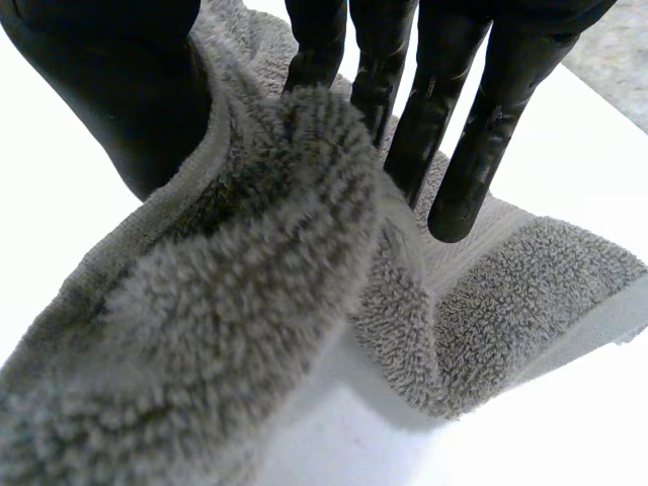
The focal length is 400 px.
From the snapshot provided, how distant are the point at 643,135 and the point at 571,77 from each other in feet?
0.38

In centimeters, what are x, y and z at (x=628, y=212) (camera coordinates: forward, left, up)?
(40.9, -31.9, 2.9)

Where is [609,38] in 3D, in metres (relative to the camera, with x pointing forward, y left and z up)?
(0.516, -0.376, 0.262)

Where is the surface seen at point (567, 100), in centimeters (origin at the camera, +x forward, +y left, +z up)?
(49.0, -30.6, 17.2)

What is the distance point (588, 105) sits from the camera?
501 mm

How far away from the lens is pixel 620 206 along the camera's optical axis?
1.345 ft

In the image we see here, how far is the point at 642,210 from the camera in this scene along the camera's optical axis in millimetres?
418

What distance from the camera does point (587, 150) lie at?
0.44 m

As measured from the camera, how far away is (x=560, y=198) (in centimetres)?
38.8

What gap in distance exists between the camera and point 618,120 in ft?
1.65

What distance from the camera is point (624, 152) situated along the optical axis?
1.533 ft

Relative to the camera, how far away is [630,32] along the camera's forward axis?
0.50 metres

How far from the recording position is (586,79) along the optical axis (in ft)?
1.79
